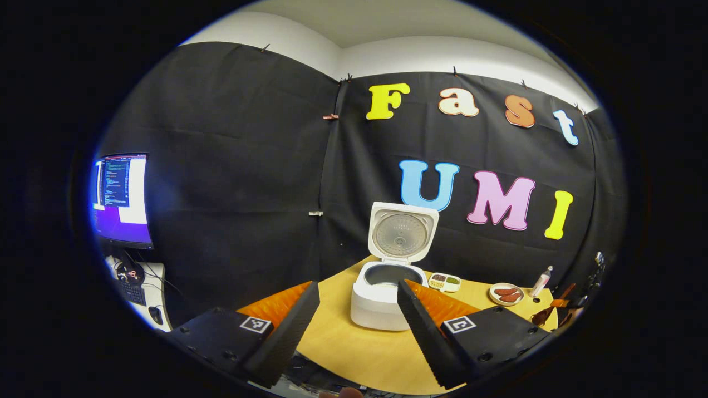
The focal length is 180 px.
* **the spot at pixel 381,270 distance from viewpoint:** 24 in
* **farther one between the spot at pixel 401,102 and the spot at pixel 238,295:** the spot at pixel 401,102
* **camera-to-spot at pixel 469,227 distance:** 30 in
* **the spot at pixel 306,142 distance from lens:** 41 in
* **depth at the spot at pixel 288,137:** 37 in
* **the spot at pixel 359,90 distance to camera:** 42 in
